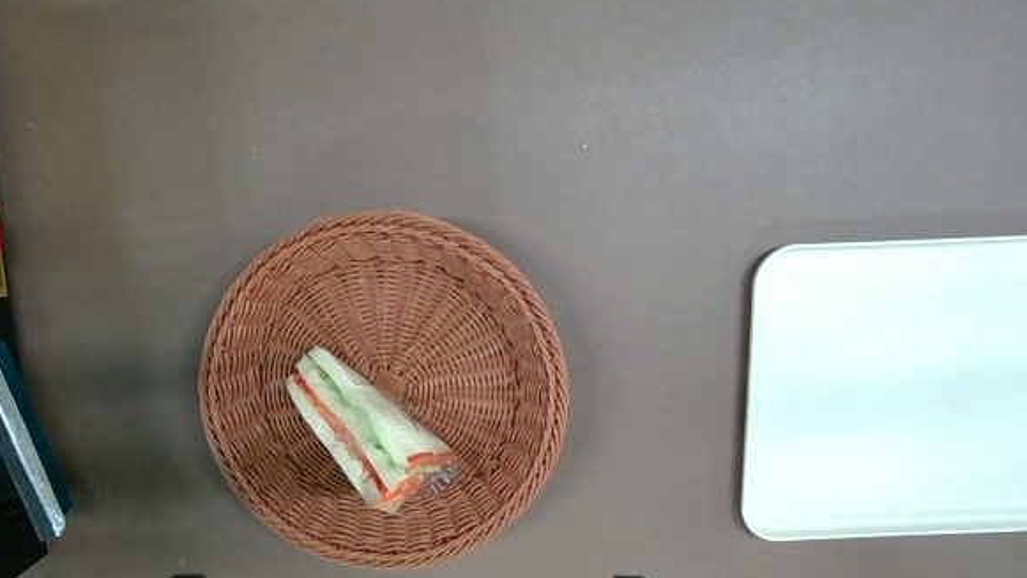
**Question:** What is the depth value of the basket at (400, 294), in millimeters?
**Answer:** ~562 mm

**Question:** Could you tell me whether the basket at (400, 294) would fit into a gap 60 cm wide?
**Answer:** yep

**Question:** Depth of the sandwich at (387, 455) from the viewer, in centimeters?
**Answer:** ~49.0 cm

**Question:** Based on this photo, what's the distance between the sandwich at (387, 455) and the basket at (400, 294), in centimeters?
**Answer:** ~14.2 cm

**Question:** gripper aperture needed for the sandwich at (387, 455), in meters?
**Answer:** ~0.063 m

